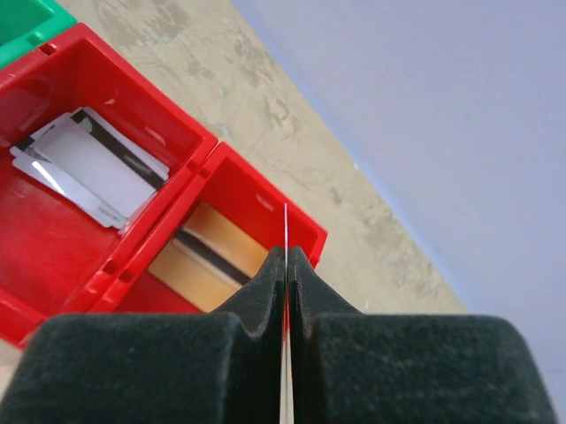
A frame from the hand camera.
measured depth of the gold-tan card near (208, 252): 307 millimetres
lens-to-spot at pixel (262, 69) distance: 427 millimetres
lens-to-spot at pixel (92, 190) distance: 265 millimetres
measured distance the spot at pixel (24, 86) to the spot at pixel (47, 56): 23 millimetres
camera range to the spot at pixel (47, 56): 211 millimetres
depth at the spot at pixel (17, 126): 231 millimetres
camera depth of the spot at pixel (406, 42): 359 millimetres
extra camera distance the spot at pixel (118, 193) compared to the spot at pixel (24, 86): 66 millimetres
